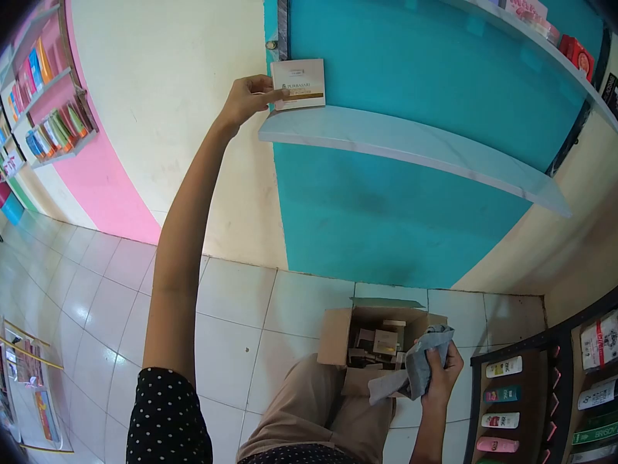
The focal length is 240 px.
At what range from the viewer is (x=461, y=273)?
737 mm

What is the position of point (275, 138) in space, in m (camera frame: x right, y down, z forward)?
(-0.046, -0.126, 0.300)

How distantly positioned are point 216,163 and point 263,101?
109 millimetres

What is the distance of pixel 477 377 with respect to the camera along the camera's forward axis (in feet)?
1.946

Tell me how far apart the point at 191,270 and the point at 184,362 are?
0.106 meters

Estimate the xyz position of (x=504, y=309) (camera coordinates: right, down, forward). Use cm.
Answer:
(87.9, 34.2, 75.4)

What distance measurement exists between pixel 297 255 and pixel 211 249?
352mm

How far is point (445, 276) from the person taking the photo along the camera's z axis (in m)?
0.770

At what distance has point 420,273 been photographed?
785 mm

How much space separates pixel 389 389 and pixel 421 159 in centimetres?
36.0

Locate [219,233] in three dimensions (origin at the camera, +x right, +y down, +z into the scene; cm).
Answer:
(-30.8, 0.3, 78.0)

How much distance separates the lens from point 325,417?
1.552 feet

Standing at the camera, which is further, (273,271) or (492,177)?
(273,271)

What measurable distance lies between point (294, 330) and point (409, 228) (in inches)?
19.99

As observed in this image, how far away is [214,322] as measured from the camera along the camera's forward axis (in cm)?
76.2

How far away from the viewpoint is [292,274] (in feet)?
2.926

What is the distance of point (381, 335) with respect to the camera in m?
0.679

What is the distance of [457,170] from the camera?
28.8cm

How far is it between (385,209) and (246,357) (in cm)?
63.8
